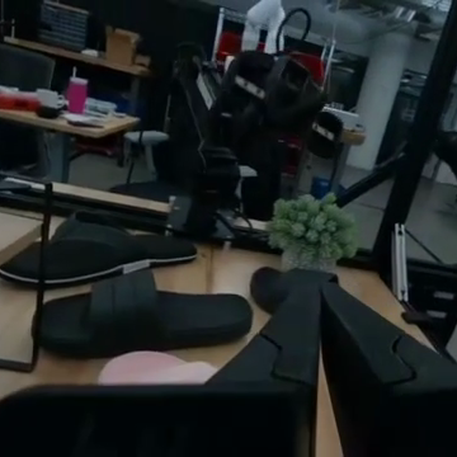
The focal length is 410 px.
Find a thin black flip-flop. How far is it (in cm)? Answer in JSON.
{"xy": [130, 317], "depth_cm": 42.1}
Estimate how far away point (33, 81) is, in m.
2.535
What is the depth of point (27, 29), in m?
3.801
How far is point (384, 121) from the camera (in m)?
5.066
